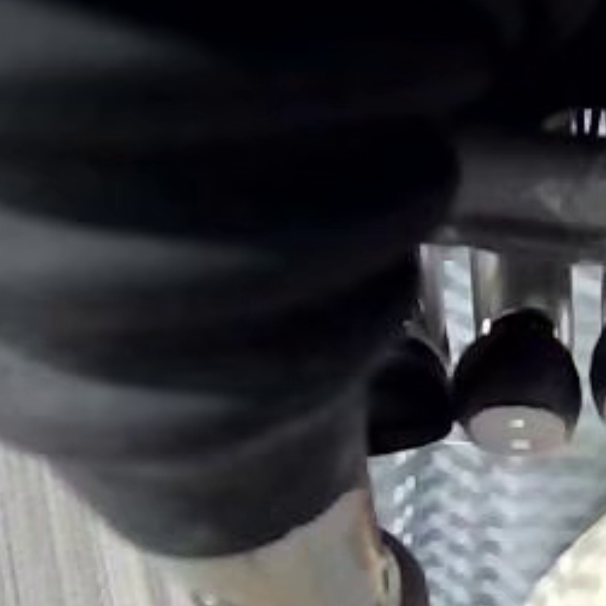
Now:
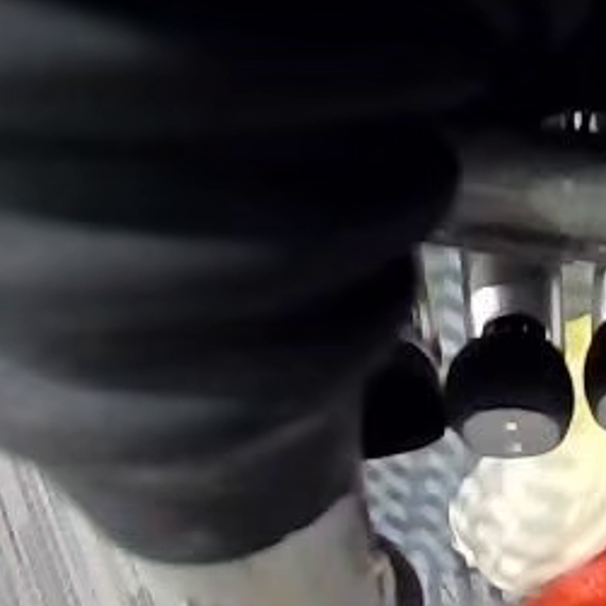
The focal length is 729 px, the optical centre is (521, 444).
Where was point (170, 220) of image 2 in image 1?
on the gripper
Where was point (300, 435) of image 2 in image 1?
on the gripper
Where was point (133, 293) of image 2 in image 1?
on the gripper
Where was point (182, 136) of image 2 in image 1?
on the gripper
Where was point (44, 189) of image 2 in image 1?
on the gripper
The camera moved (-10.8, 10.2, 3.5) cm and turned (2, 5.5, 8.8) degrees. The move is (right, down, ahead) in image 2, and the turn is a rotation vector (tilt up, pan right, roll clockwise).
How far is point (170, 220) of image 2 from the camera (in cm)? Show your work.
Same point in image 1: it moves with the camera, so can't triangulate
Depth by eye ~ 4.6 cm
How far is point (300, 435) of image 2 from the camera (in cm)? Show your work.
Same point in image 1: it moves with the camera, so can't triangulate
Depth by eye ~ 6.4 cm
